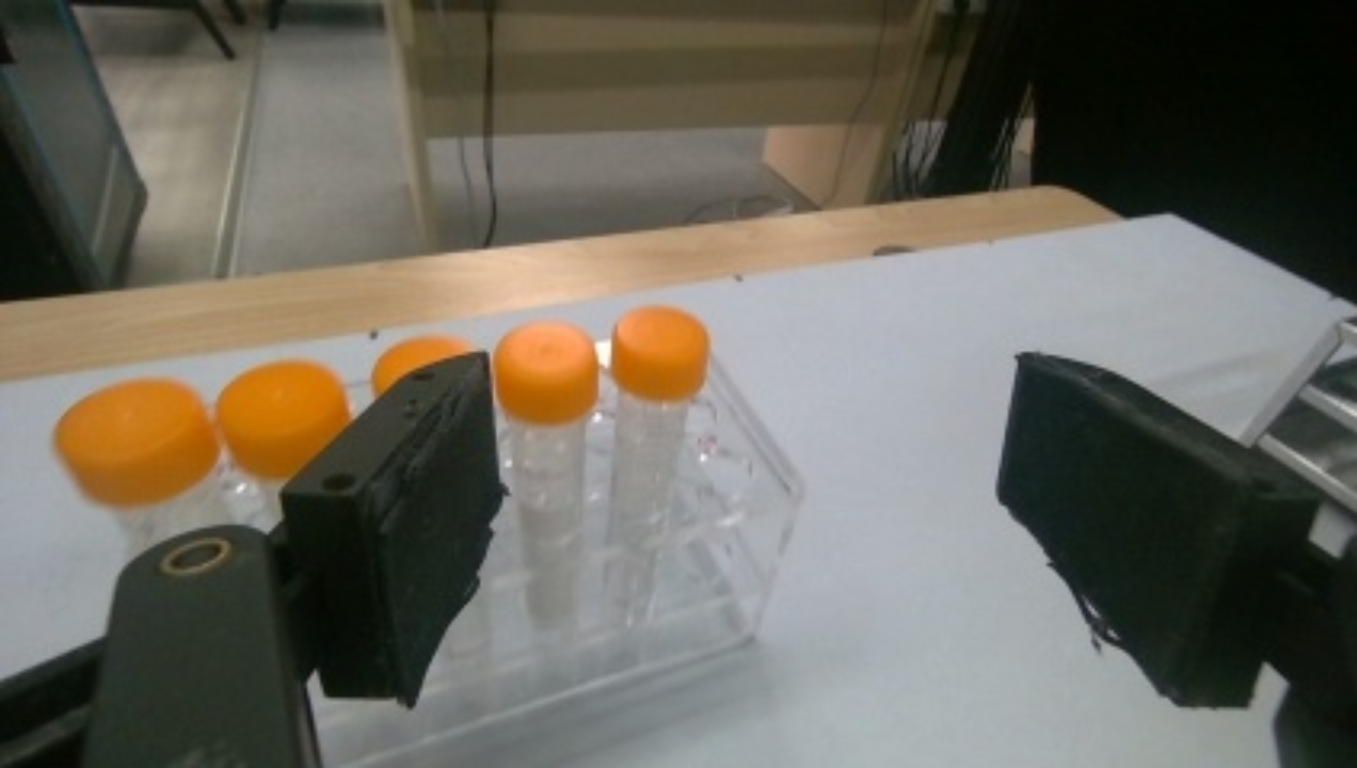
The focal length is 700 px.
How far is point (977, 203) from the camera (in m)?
0.58
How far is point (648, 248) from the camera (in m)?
0.46
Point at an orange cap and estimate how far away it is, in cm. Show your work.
Location: (545, 353)
Endpoints: (545, 324), (545, 424)
Size in the image = 424 - 324 = 100 px
Actual size ≈ 2.1 cm
Depth = focal length · actual size / size in the image = 700 · 2.1 / 100 = 14.7 cm
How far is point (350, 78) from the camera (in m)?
2.65
